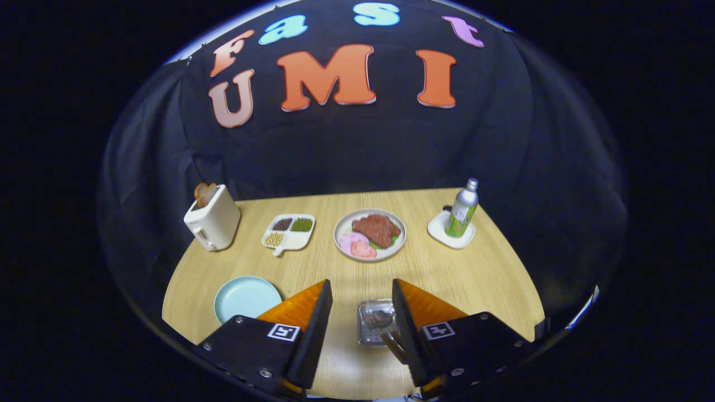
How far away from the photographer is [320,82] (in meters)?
0.468

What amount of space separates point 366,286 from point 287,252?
254 mm

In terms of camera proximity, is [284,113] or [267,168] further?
[267,168]

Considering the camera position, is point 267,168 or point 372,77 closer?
point 372,77

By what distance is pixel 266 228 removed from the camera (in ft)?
1.921

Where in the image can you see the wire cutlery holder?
[375,322]

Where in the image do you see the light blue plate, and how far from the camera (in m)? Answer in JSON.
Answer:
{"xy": [247, 298], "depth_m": 0.332}

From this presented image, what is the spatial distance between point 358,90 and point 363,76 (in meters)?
0.067

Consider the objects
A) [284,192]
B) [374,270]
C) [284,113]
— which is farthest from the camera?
[284,192]

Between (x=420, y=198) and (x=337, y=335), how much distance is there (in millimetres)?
576

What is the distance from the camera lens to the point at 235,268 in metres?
0.422

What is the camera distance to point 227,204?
0.525 meters

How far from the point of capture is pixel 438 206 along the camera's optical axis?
0.604m

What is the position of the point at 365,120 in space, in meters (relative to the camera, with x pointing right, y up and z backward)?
(0.014, 0.349, -0.572)

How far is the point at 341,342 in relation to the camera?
0.866 feet

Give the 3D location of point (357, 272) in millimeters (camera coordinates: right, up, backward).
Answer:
(-9, -178, -418)

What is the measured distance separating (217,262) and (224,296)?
0.584ft

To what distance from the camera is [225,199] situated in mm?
518

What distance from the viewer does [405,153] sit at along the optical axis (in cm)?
65.3
